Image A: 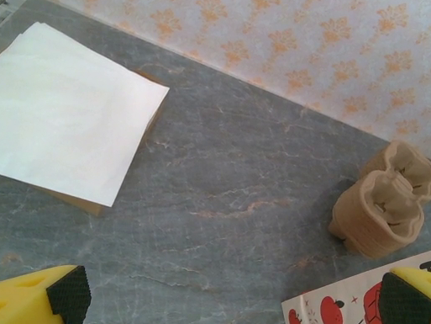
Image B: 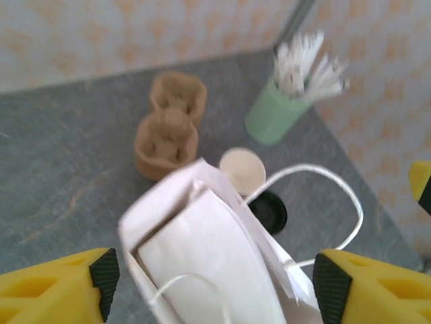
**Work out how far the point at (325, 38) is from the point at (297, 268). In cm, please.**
It's about 68.7 centimetres.

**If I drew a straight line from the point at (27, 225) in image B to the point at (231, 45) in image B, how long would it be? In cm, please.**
It comes to 66.6 centimetres.

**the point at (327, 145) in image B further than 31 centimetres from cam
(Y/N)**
Y

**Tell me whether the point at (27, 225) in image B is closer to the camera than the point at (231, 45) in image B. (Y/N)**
Y

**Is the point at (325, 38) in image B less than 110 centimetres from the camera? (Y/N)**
Y

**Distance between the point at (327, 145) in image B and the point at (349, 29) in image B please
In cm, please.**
Best guess: 29.5 centimetres.

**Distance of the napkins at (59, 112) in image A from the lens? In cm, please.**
I'd estimate 41.6 centimetres.

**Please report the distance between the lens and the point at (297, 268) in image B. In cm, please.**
Its depth is about 25.2 centimetres.

